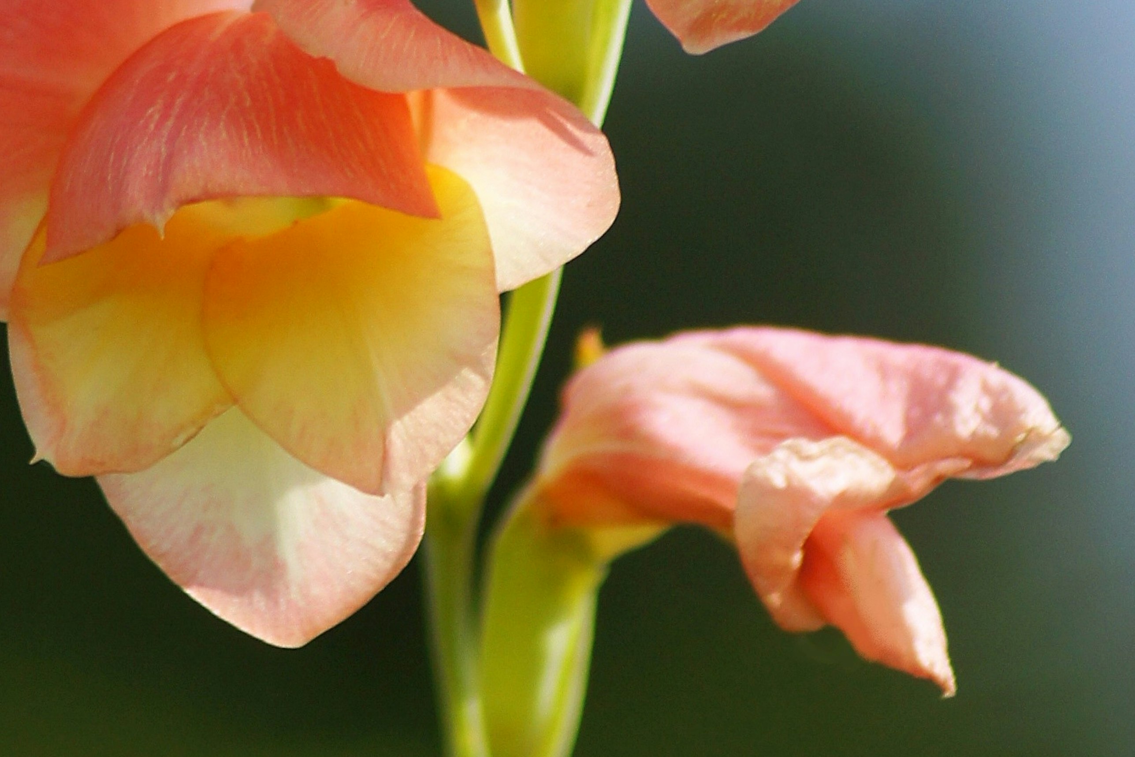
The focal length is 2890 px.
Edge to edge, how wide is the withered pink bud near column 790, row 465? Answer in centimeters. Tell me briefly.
3.2 centimetres, roughly.
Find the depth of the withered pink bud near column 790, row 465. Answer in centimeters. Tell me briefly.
It's about 30.8 centimetres away.
